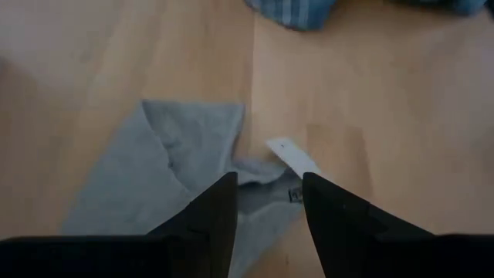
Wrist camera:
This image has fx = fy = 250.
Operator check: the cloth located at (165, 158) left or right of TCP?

Left.

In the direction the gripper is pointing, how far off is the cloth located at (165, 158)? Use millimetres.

I'd say 65 mm.

